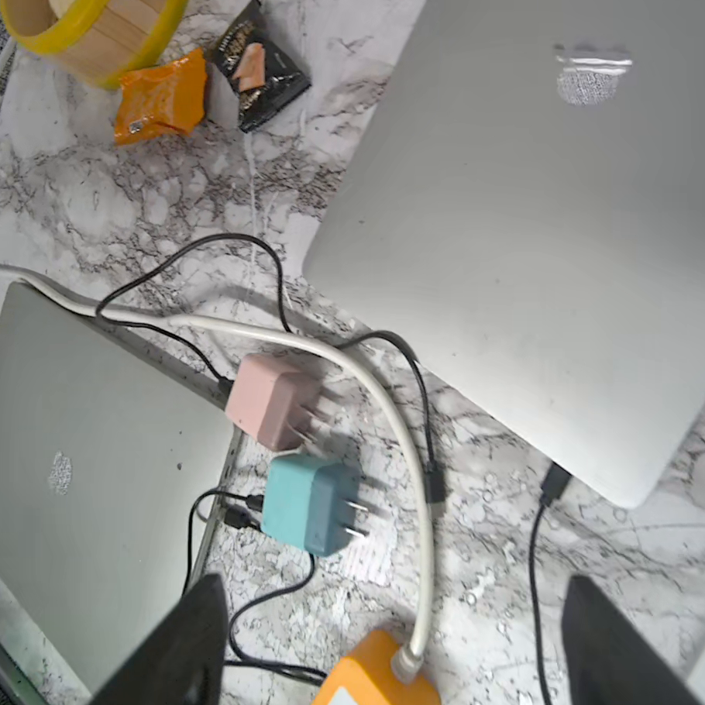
- the teal charger near (308, 487) - width: 2.0 inches
